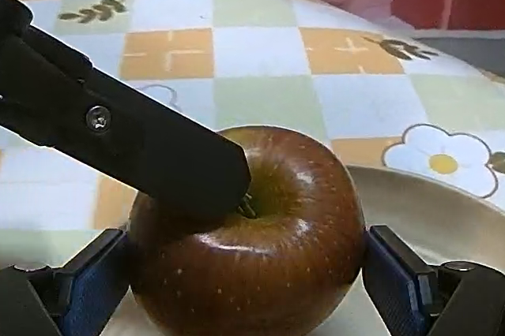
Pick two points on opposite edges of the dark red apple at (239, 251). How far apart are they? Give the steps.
Actual size ≈ 5.6 cm
Edge pixels: (150, 320), (346, 170)
Size in the image = sqrt((346 - 150)^2 + (320 - 170)^2) = 247 px
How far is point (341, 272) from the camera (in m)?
0.125
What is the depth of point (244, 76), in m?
0.327
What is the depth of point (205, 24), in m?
0.375
